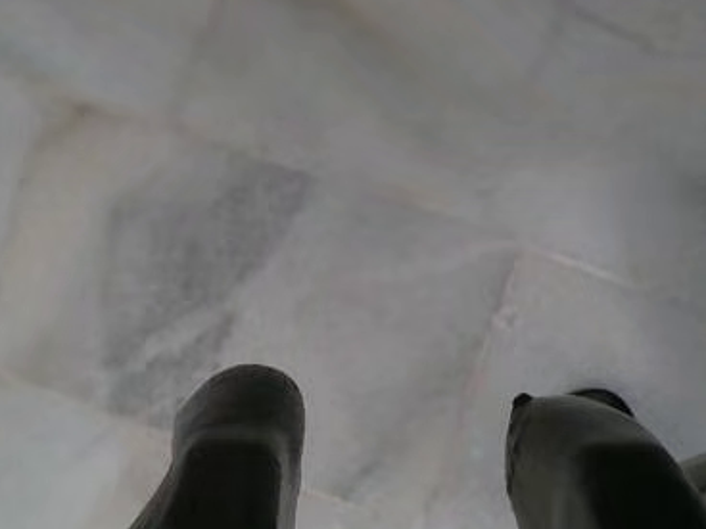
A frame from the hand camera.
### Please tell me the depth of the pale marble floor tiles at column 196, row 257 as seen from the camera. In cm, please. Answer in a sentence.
The estimated depth of the pale marble floor tiles at column 196, row 257 from the camera is 68.5 cm.

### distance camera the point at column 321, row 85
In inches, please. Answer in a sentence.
The point at column 321, row 85 is at a depth of 27.1 in.

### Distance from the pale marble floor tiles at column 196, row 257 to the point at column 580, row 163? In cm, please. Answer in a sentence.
The point at column 580, row 163 and the pale marble floor tiles at column 196, row 257 are 33.4 cm apart.

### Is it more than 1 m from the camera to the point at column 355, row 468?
no

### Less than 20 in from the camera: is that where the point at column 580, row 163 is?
no

